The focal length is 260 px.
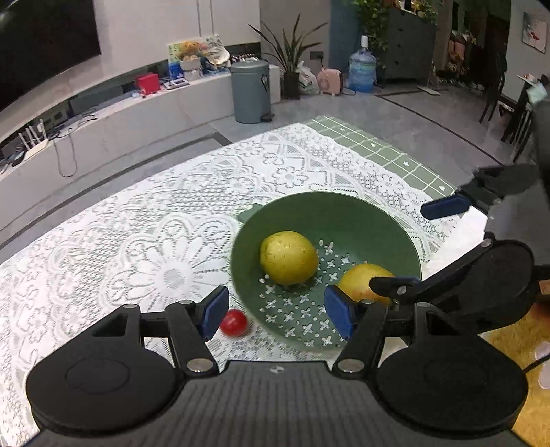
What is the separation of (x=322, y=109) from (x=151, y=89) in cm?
123.4

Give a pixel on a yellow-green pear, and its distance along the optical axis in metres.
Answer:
(288, 257), 0.279 metres

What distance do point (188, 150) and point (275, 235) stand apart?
1.284 metres

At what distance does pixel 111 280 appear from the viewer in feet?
1.056

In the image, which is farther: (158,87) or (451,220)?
(158,87)

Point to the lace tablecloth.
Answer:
(144,240)

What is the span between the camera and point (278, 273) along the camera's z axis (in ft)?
0.927

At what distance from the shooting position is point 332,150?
1.774 feet

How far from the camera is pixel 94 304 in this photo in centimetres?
29.2

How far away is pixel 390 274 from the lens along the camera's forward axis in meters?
0.252

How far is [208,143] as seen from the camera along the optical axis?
1.434 m

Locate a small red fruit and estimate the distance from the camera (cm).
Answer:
[234, 322], 26.4 cm

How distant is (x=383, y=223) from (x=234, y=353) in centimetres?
23.1

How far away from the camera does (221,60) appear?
4.948 feet

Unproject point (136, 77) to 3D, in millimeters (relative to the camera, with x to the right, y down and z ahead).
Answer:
(-970, -1053, 1357)

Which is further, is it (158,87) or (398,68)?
(398,68)

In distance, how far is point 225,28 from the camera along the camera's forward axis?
1.428m

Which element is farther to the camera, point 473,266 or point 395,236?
point 395,236

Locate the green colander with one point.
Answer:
(395, 233)

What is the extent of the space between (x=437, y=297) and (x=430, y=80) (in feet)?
12.730

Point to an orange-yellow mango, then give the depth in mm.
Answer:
(358, 279), 258 mm

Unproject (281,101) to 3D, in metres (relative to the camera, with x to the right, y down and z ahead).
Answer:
(0.045, -1.022, 1.873)
